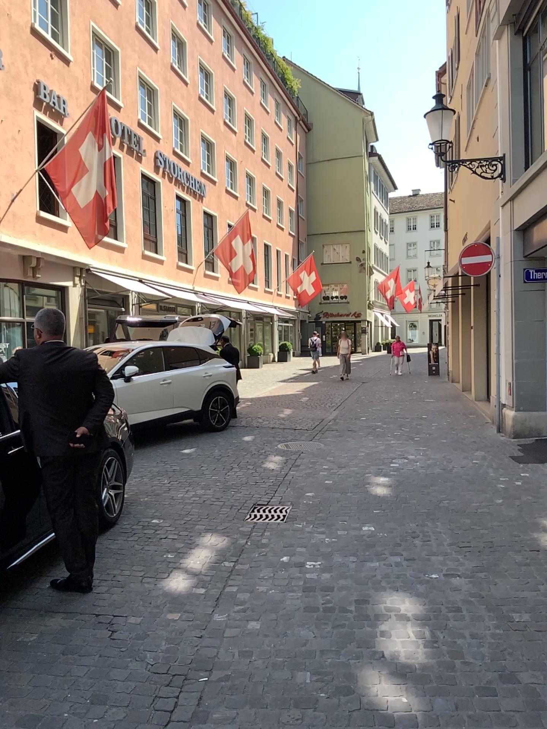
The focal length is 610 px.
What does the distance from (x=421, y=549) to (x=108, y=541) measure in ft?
8.05

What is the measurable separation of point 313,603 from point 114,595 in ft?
4.14

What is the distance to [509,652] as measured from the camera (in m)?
3.00

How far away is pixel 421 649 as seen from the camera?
307 centimetres

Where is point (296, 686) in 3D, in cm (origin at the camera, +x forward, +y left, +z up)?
(281, -10, -149)

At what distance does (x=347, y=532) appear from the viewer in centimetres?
497

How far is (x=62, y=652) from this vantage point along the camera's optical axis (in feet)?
10.3

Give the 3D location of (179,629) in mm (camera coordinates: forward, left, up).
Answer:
(3379, 528, -1483)

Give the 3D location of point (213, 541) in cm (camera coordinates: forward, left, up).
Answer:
(486, 49, -143)

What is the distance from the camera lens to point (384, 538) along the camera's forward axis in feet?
15.6

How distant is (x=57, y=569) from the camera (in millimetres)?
4262

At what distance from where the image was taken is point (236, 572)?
13.8 ft

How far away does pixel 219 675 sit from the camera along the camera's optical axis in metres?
2.92

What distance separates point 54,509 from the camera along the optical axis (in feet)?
13.0
